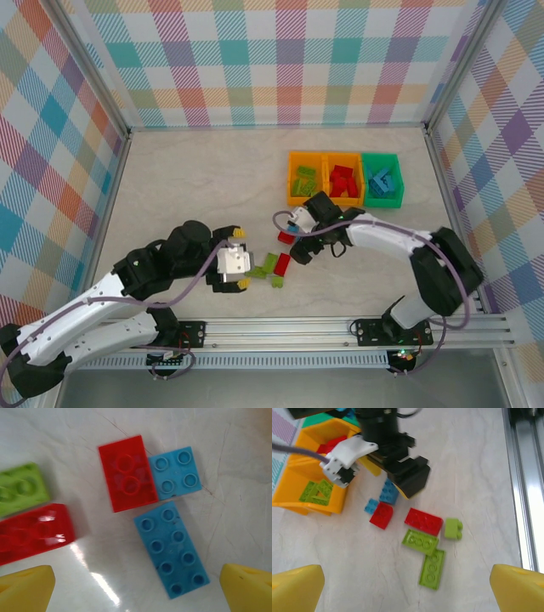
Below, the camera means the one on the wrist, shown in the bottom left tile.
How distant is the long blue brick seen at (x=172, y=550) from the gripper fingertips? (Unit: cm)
3.6 cm in a straight line.

